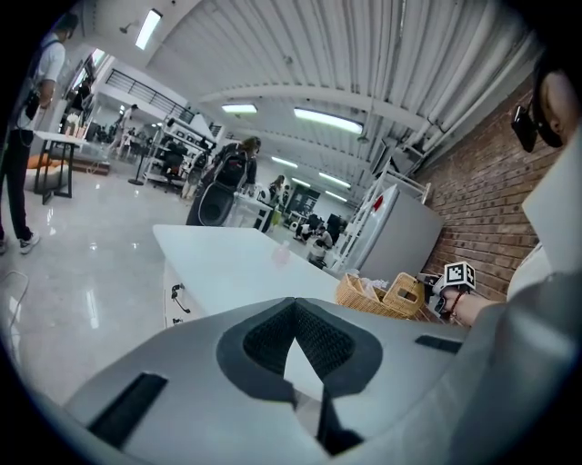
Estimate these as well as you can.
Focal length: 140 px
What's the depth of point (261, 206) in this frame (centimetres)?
Point (261, 206) sits about 210.7 centimetres away.
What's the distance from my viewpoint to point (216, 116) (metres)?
Roughly 3.532 metres from the viewpoint.
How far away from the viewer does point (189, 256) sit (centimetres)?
Maybe 35.1 centimetres.
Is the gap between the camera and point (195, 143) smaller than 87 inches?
no
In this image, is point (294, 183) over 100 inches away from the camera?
yes
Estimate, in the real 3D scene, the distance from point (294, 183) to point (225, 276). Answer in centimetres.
They're about 497.5 centimetres apart.
